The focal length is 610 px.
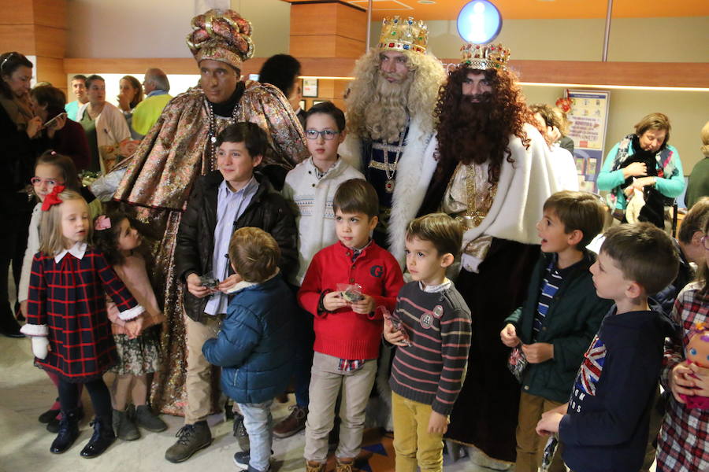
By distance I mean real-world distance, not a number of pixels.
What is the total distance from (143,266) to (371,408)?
1491 millimetres

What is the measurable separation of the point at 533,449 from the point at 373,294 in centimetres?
97

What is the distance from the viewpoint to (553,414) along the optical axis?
2031 mm

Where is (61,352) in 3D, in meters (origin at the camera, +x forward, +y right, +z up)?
(2.99, -1.45, -0.58)

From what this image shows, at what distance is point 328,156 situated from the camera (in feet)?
9.93

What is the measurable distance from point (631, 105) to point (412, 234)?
416cm

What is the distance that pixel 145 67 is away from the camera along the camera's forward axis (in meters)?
7.62

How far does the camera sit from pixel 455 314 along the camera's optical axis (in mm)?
2381

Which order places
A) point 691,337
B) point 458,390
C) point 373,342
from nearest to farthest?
point 691,337 → point 458,390 → point 373,342

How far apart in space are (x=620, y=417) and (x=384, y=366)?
1.59 meters

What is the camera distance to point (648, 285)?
5.99 ft

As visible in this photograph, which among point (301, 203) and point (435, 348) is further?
point (301, 203)

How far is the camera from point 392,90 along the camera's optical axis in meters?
3.21

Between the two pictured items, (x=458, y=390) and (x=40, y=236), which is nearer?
(x=458, y=390)

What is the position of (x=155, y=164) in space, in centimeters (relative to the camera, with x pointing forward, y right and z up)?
(339, -111, 40)

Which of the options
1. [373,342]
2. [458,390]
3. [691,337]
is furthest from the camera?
[373,342]

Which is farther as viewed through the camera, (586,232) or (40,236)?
(40,236)

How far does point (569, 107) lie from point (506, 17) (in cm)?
146

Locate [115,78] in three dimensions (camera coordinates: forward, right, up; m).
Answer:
(8.42, -3.32, 2.19)

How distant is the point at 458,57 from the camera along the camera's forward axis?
709 centimetres

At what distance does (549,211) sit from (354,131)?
128cm

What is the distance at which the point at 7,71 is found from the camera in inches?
163

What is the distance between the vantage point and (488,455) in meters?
2.99
